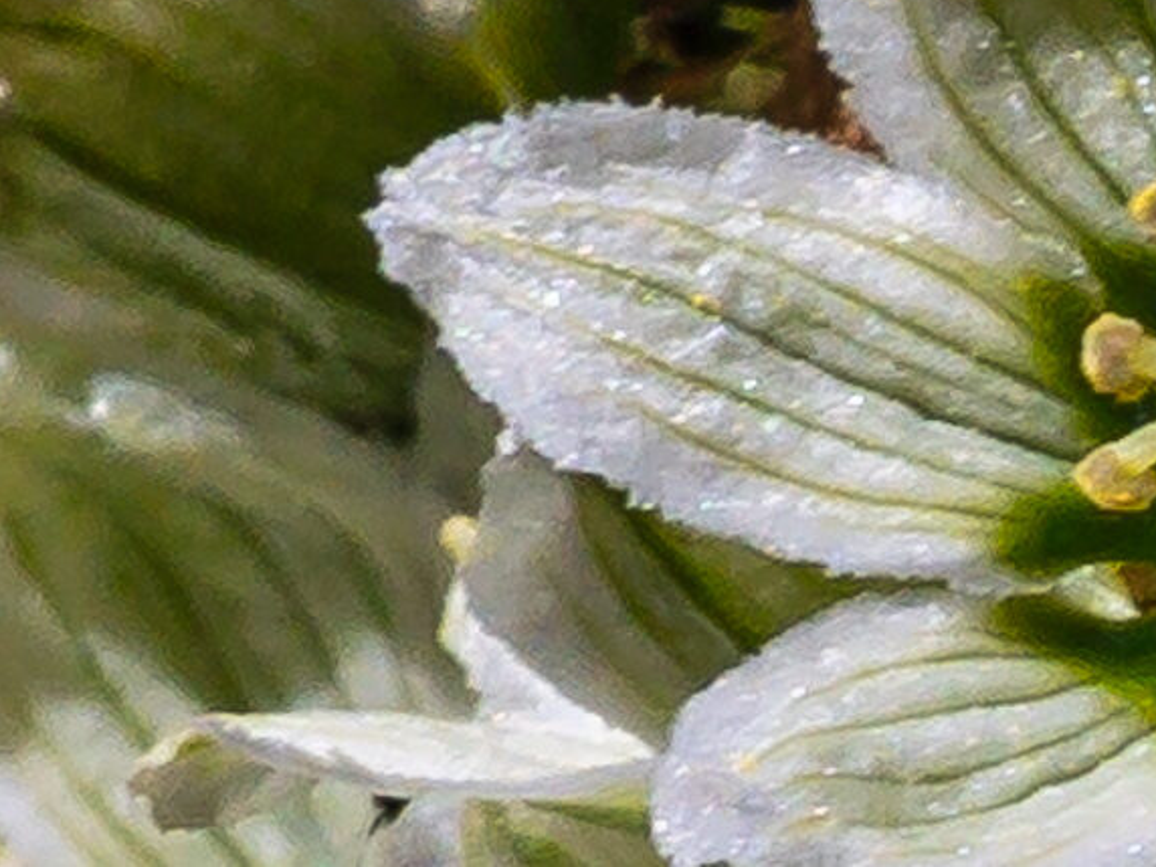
Q: How long is the white petal near column 742, row 332 physically?
A: 13 mm
Q: Can you tell how far the white petal near column 742, row 332 is from the camera?
A: 108 mm
Q: How wide is the white petal near column 742, row 332 where the fingers would close on it?
A: 7 mm
